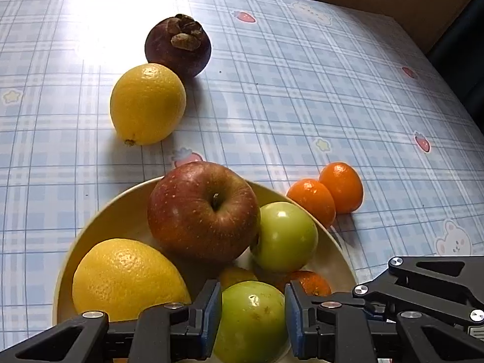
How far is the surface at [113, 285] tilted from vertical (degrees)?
79
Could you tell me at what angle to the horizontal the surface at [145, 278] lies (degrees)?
13
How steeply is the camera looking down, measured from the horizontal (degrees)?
51
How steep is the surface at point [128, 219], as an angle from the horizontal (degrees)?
39
